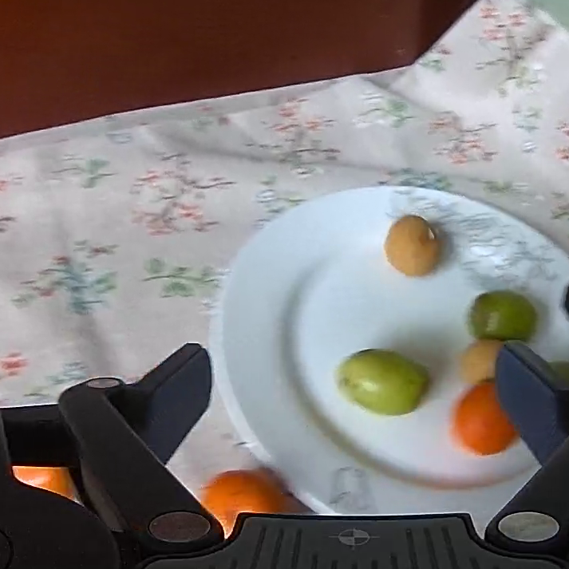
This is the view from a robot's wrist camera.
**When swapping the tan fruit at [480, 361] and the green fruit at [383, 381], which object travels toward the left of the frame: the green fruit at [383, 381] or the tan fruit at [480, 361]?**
the tan fruit

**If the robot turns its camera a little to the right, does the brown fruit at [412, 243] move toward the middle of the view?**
yes

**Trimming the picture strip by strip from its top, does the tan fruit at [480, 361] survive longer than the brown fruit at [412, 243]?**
yes

